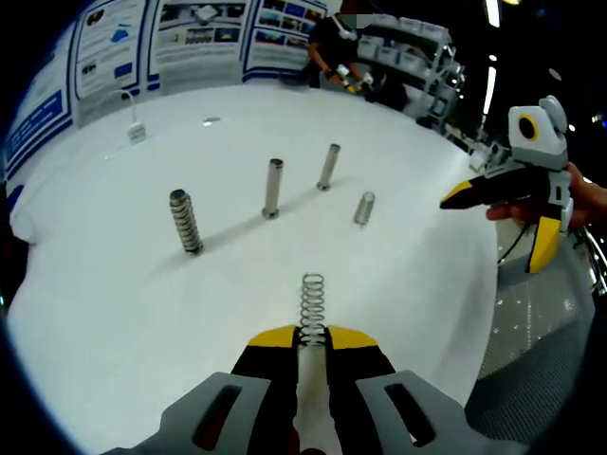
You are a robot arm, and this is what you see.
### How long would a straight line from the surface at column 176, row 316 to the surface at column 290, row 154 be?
26.0 cm

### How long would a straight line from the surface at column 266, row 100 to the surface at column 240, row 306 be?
66.5 cm

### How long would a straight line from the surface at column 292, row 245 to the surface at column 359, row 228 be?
7.8 cm

